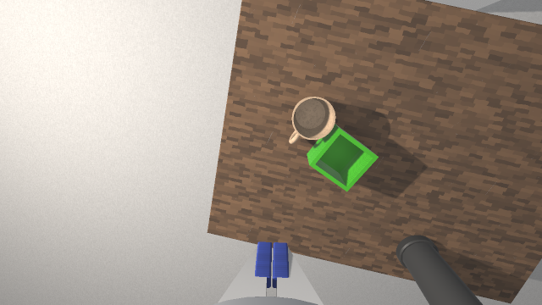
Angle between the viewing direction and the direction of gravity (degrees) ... 17
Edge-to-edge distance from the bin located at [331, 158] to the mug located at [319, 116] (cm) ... 1.0
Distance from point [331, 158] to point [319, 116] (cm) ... 9.9
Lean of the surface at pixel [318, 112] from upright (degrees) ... 90
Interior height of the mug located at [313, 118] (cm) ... 7.4
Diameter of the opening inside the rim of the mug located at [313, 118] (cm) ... 7.3
